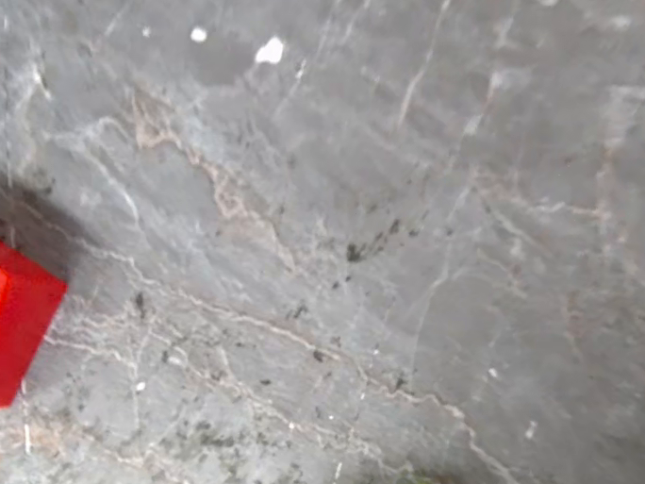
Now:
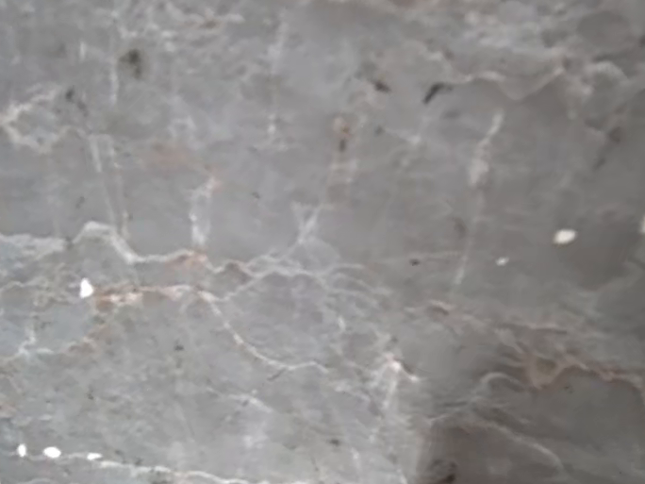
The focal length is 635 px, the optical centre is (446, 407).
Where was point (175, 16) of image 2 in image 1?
out of view
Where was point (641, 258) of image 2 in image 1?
[247, 79]
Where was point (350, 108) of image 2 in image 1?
out of view
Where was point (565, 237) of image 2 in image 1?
[198, 35]
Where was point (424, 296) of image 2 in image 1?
[78, 32]
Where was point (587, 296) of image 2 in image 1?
[199, 89]
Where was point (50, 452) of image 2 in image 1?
out of view
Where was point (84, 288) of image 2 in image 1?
out of view
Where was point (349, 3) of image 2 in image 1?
out of view
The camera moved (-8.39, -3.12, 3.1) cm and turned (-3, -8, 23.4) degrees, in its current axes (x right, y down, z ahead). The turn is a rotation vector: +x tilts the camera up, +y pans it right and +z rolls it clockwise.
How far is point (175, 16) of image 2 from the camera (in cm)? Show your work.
Match in image 1: out of view, so can't triangulate
Estimated depth ~ 11.5 cm
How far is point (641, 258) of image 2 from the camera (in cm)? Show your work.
Match in image 1: (247, 79)
Lens distortion: small, but non-square pixels can throw off triangulation
Estimated depth ~ 11.2 cm
